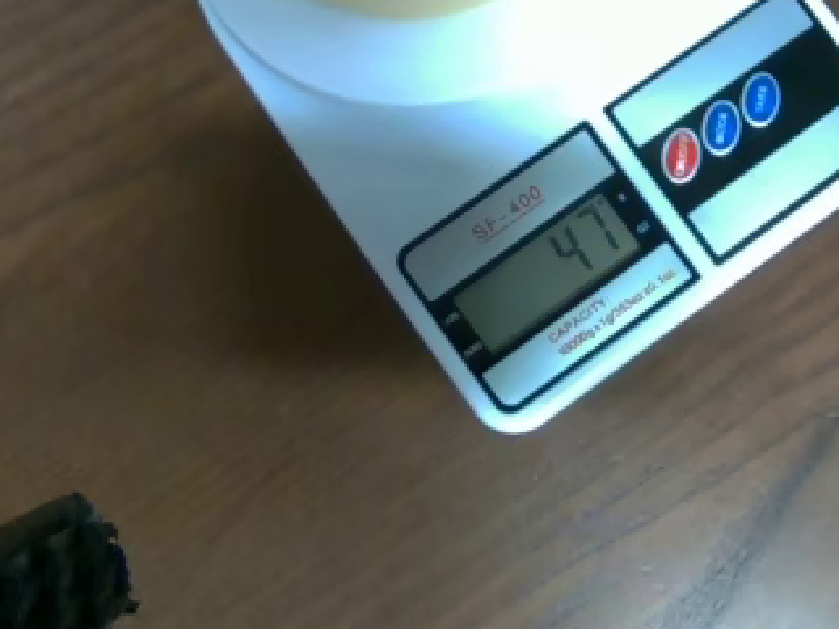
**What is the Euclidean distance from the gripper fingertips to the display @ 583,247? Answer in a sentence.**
The gap between the jaw tips and the display @ 583,247 is about 151mm.

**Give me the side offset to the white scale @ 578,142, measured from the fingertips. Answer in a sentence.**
The TCP must translate sideways to align with the white scale @ 578,142, by 16mm right.

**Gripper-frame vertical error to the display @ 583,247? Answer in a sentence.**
The gripper's vertical error to the display @ 583,247, expressed in its own frame, is 30mm down.

